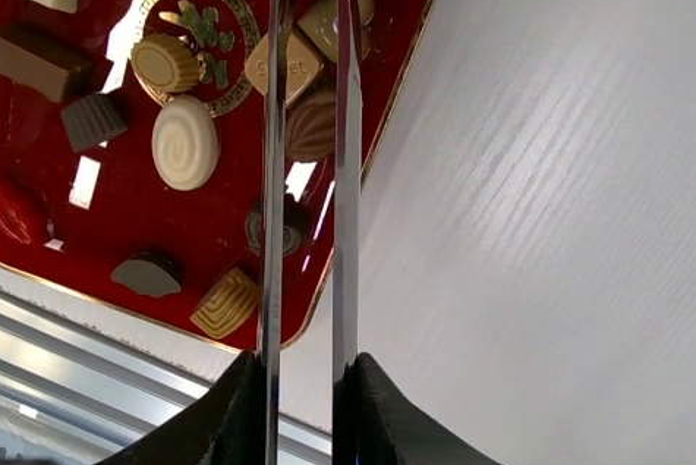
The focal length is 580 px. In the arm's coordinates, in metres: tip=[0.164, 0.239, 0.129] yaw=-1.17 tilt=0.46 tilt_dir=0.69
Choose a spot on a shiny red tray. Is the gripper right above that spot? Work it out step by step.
Shiny red tray: at (10, 132)
Where the gripper would land: (348, 226)
Gap right in the picture ~ -0.149 m
Gap up in the picture ~ 0.038 m
Picture right, in the arm's axes = (cos(yaw), sin(yaw)) = (cos(-1.17), sin(-1.17)) = (0.390, -0.921)
Picture up, in the arm's axes = (-sin(yaw), cos(yaw)) = (0.921, 0.390)
Move = gap right * picture right + gap up * picture up = -0.149 * (0.390, -0.921) + 0.038 * (0.921, 0.390) = (-0.023, 0.152) m
New position = tip + move = (0.164, 0.239) + (-0.023, 0.152) = (0.141, 0.391) m
Length of the move = sqrt((-0.023)**2 + 0.152**2) = 0.154 m
Lined up (within 0.02 m)? 0.154 >= 0.02, so no
